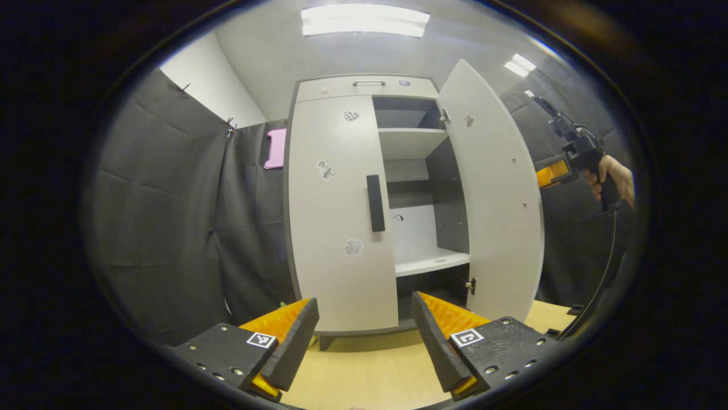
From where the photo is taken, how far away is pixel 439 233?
73.2 centimetres

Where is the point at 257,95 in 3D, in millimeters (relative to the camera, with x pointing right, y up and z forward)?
(-1418, 1714, 1668)

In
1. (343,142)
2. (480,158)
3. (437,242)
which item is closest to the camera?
(480,158)

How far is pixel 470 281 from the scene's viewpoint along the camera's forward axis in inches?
18.55

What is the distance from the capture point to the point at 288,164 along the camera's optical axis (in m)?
0.465

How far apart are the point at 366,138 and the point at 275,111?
259.4 cm

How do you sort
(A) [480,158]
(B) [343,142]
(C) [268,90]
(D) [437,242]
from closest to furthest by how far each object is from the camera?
(A) [480,158] < (B) [343,142] < (D) [437,242] < (C) [268,90]

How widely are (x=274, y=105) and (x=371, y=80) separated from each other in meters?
2.287

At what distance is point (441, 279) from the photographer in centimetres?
71.4

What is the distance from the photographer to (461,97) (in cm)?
36.3

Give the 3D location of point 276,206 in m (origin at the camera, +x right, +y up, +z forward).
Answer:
(-0.493, 0.013, 0.951)

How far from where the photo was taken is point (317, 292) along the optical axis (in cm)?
43.1

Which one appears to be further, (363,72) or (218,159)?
(218,159)

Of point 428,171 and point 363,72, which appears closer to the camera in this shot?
point 363,72

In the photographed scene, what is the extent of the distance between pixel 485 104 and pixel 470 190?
0.904ft

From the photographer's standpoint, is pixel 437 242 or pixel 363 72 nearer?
pixel 363 72

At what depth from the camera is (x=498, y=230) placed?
34.4 cm

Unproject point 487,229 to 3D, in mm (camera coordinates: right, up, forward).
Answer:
(321, -63, 389)

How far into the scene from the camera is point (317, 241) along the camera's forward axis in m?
0.445

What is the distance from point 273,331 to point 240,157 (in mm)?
1231

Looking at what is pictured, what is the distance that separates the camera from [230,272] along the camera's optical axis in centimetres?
80.7

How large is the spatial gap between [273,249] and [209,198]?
523mm

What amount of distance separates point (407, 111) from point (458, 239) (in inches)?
23.21
